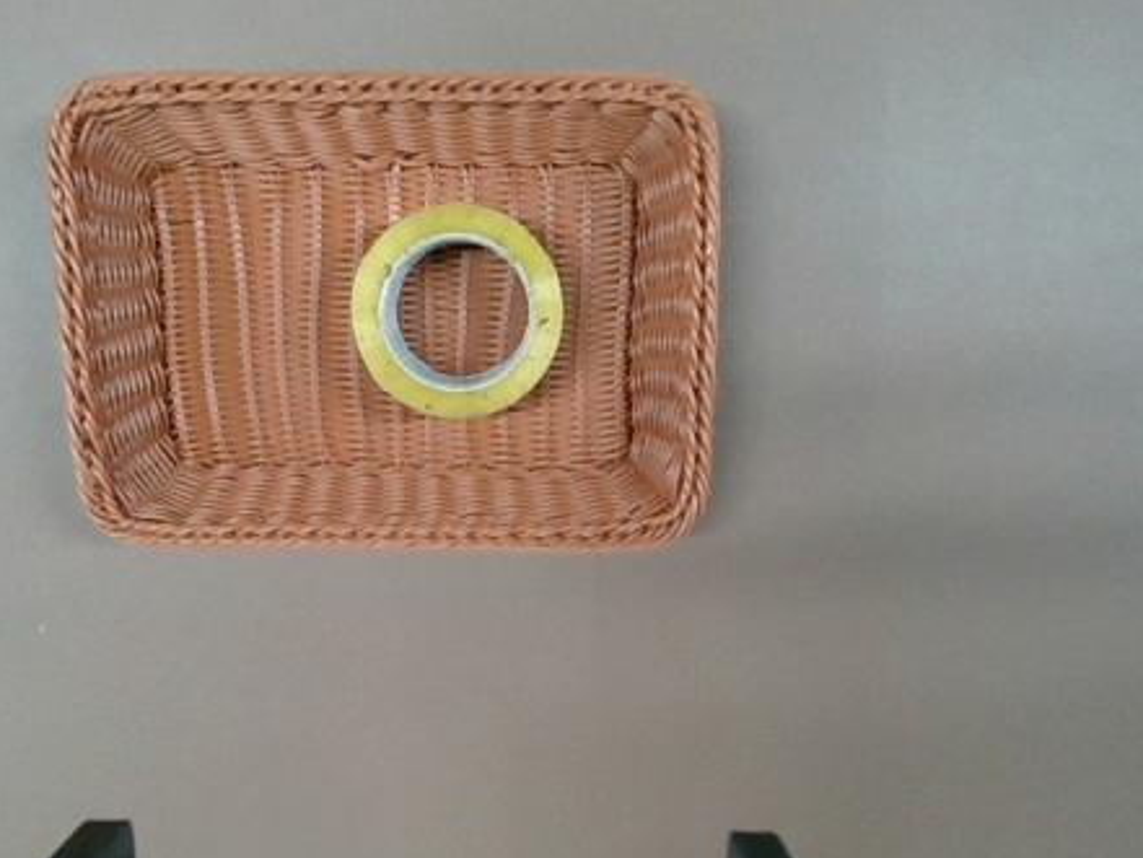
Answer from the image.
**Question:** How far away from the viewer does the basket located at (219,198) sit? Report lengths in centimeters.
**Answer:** 57.0cm

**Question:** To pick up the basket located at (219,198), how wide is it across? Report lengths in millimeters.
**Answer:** 242mm

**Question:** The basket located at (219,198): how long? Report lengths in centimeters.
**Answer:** 34.5cm

